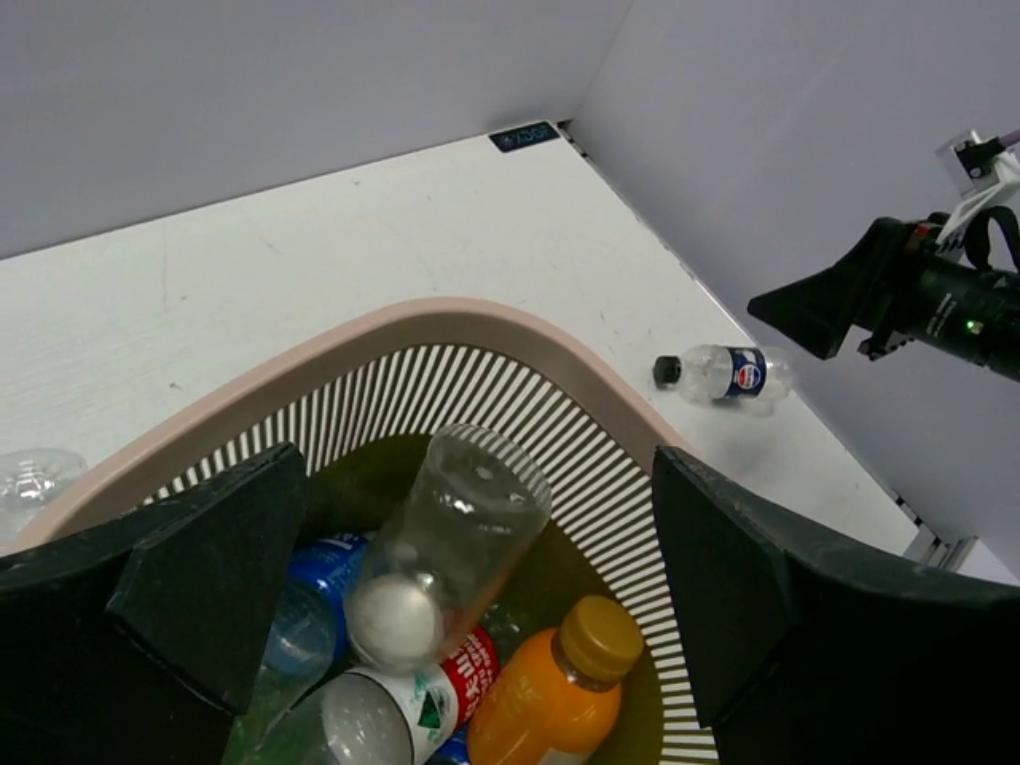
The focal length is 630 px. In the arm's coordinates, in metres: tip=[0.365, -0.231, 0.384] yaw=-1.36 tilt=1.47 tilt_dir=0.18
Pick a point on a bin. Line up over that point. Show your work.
Bin: pixel (423, 365)
Going straight down, the gripper lands at: (339, 648)
Gap right in the image ≈ 0.005 m
Gap up in the image ≈ 0.096 m
Image right, in the arm's axes = (cos(yaw), sin(yaw)) = (cos(-1.36), sin(-1.36)) = (0.209, -0.978)
Image up, in the arm's axes = (-sin(yaw), cos(yaw)) = (0.978, 0.209)
Move = gap right * image right + gap up * image up = 0.005 * (0.209, -0.978) + 0.096 * (0.978, 0.209) = (0.095, 0.015) m
Target = tip + move = (0.365, -0.231) + (0.095, 0.015) = (0.460, -0.216) m
Length of the move = sqrt(0.095^2 + 0.015^2) = 0.096 m
Lined up before moving (within 0.02 m)? 0.096 >= 0.02, so no
